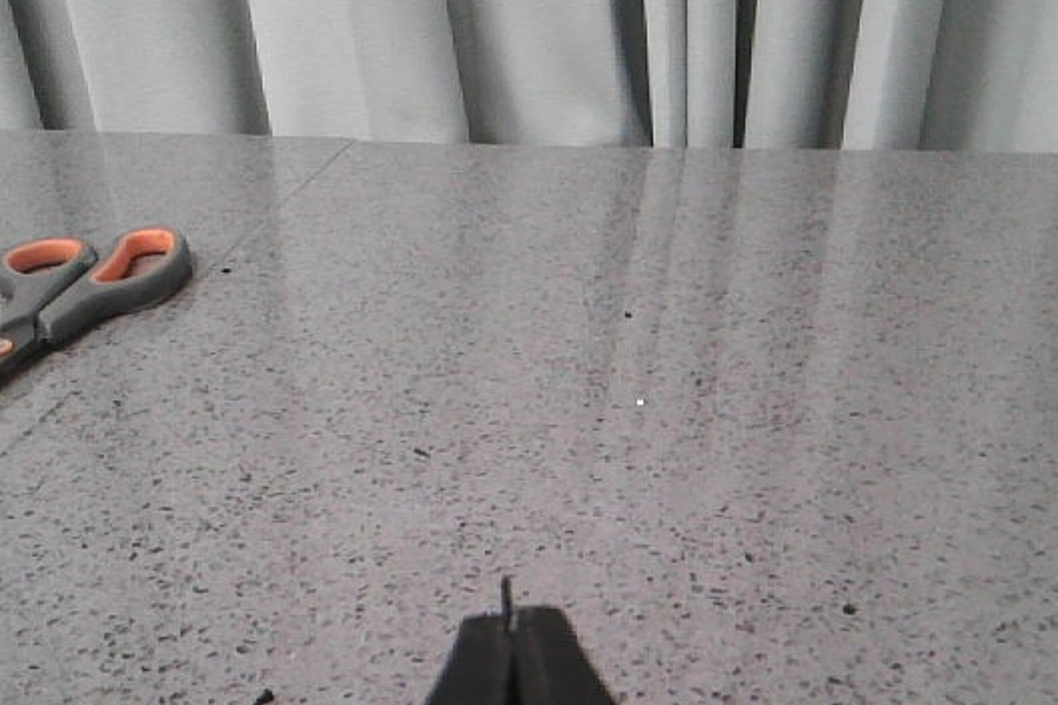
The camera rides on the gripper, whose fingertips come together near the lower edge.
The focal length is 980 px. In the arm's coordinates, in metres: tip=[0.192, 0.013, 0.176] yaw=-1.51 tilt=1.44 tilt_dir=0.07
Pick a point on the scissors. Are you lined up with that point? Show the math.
Scissors: at (39, 323)
Going straight down, the gripper lands: below the image
Error right in the image ≈ -0.174 m
Error up in the image ≈ 0.247 m
Image right, in the arm's axes = (cos(yaw), sin(yaw)) = (cos(-1.51), sin(-1.51)) = (0.061, -0.998)
Image up, in the arm's axes = (-sin(yaw), cos(yaw)) = (0.998, 0.061)
Move = error right × image right + error up × image up = -0.174 × (0.061, -0.998) + 0.247 × (0.998, 0.061) = (0.236, 0.189) m
New position = tip + move = (0.192, 0.013) + (0.236, 0.189) = (0.428, 0.202) m
Length of the move = √(0.236² + 0.189²) = 0.302 m
Lined up (within 0.02 m)? 0.302 ≥ 0.02, so no
